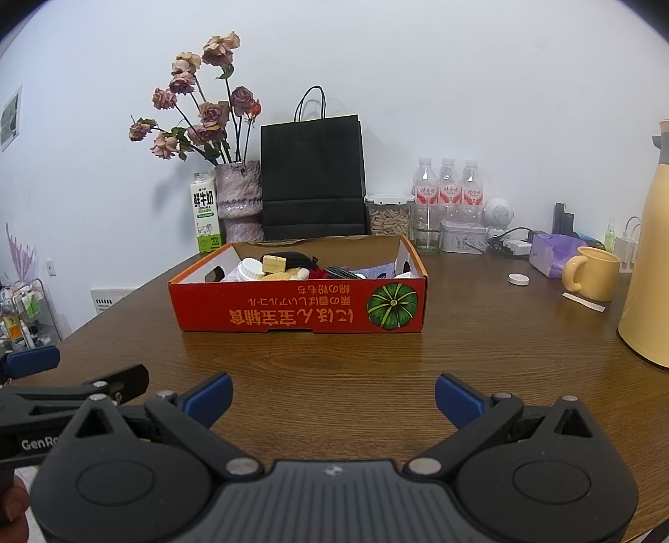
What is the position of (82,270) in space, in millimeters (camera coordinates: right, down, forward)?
(-1206, -148, 1119)

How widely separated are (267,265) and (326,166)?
39.1 cm

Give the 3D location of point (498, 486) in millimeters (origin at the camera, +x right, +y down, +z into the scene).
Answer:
(31, 35, 45)

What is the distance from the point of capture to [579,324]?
35.5cm

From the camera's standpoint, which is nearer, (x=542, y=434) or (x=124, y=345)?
(x=542, y=434)

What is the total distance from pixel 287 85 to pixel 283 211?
387 mm

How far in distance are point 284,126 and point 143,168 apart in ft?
1.942

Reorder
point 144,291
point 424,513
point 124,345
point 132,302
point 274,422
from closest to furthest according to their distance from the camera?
1. point 424,513
2. point 274,422
3. point 124,345
4. point 132,302
5. point 144,291

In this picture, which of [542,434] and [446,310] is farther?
[446,310]

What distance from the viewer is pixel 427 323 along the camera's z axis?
1.296ft

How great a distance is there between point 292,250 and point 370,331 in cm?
27.4

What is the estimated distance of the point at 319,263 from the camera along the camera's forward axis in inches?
23.01

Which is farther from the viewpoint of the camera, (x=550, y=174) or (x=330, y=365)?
(x=550, y=174)

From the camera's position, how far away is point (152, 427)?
0.240 ft

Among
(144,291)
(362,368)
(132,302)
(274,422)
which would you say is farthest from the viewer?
(144,291)

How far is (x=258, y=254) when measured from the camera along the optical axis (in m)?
0.590

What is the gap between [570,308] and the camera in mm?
402

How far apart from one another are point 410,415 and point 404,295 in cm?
14.8

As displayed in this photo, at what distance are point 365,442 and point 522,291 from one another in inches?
16.08

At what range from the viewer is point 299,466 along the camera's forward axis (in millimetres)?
55

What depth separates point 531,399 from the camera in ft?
0.808

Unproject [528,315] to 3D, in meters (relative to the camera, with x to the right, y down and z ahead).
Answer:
(0.286, 0.020, 0.396)

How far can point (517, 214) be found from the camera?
2.493 ft
